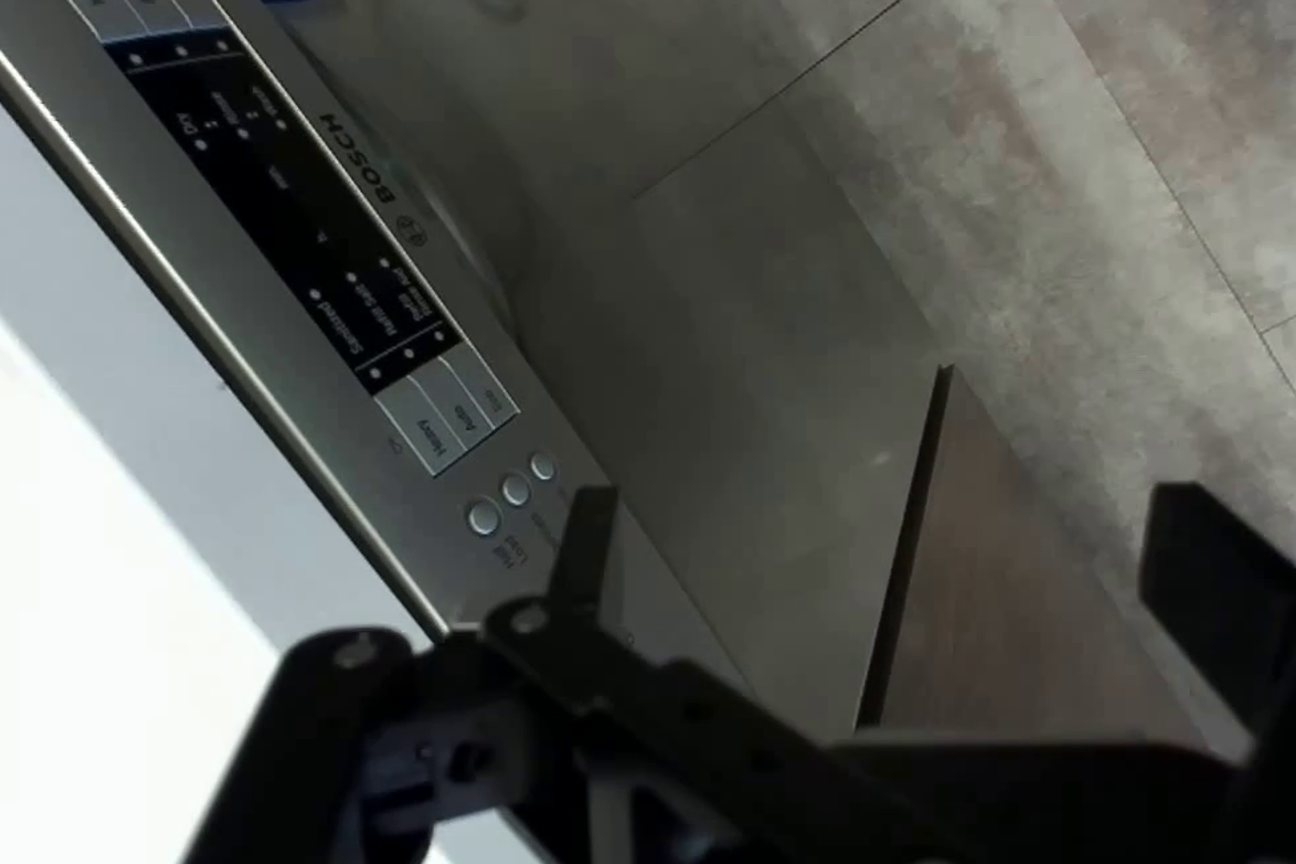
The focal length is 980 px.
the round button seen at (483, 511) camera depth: 11.7 in.
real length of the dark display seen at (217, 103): 4.7 in.
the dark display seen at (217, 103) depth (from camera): 11.4 in.
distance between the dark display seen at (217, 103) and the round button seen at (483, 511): 5.7 in.
